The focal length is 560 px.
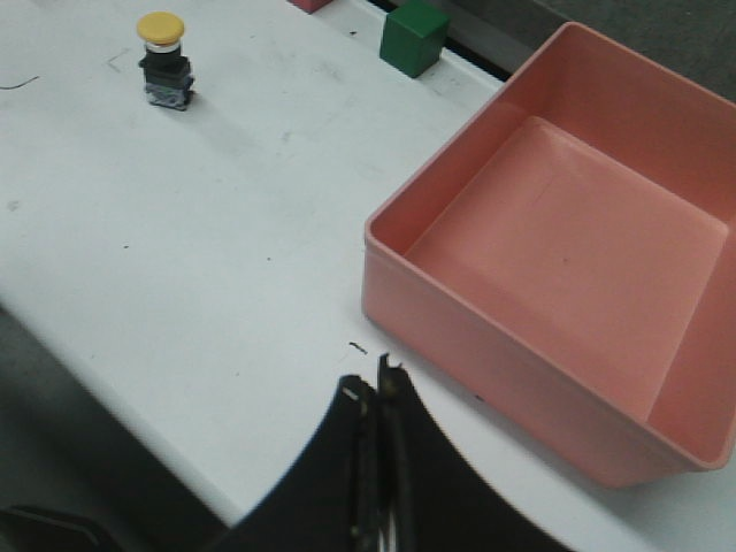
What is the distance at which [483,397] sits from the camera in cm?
40.2

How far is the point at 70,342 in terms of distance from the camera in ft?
1.280

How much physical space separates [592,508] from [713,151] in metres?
0.326

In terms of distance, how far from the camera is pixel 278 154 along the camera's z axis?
0.513 meters

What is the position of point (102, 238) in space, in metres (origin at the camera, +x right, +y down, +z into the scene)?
(-0.201, -0.018, 0.439)

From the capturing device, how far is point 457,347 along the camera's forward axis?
37.3 cm

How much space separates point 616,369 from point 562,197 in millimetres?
168

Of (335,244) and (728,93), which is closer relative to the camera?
(335,244)

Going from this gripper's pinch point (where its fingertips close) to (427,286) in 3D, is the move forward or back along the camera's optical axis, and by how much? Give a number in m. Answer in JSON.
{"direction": "forward", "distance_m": 0.226}

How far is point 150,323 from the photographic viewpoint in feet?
1.331

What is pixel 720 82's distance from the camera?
0.504m

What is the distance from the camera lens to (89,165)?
47.5 centimetres

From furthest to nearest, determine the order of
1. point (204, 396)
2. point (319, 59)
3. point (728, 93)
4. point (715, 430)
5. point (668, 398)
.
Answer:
point (319, 59)
point (728, 93)
point (668, 398)
point (204, 396)
point (715, 430)

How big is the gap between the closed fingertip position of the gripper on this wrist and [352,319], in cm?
31.5

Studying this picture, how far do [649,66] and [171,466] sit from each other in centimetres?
48.5

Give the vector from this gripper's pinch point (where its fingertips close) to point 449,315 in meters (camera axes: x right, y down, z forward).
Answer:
(0.049, 0.001, 0.234)

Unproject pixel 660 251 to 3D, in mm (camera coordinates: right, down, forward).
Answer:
(264, -10, 509)

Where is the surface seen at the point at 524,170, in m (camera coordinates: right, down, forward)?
(0.152, -0.087, 0.537)

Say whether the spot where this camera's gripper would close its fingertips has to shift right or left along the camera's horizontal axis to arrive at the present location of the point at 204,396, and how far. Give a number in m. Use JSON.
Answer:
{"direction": "left", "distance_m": 0.111}

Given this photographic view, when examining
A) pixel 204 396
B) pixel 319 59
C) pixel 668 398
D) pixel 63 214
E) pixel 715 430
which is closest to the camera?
pixel 715 430

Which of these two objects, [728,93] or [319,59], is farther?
[319,59]

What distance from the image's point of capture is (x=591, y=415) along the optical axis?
0.329 meters

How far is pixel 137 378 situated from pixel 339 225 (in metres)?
0.196

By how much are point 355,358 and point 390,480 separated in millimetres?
334

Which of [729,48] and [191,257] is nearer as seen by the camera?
[191,257]

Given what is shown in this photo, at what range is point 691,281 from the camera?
1.628 ft

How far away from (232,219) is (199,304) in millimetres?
83
